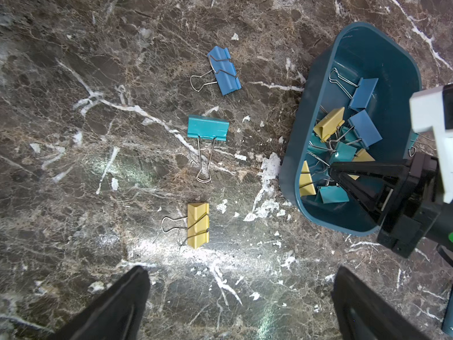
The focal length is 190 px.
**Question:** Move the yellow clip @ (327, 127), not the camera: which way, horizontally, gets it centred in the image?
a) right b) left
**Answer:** b) left

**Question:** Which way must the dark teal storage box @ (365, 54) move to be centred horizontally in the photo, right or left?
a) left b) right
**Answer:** a) left

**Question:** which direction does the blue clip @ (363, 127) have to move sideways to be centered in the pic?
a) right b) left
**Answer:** b) left

